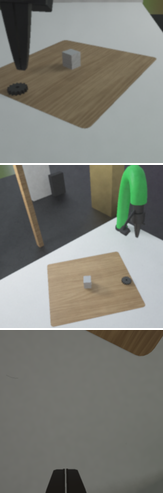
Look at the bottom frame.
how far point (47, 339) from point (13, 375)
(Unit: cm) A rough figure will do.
Around 7 cm.

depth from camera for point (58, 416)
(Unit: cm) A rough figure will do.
26 cm from the camera.

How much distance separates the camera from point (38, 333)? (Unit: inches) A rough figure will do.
Depth: 8 in.

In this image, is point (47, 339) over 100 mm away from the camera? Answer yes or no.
Yes

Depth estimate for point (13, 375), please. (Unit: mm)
The camera is 225 mm from point (13, 375).

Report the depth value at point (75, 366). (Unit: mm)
The camera is 225 mm from point (75, 366).

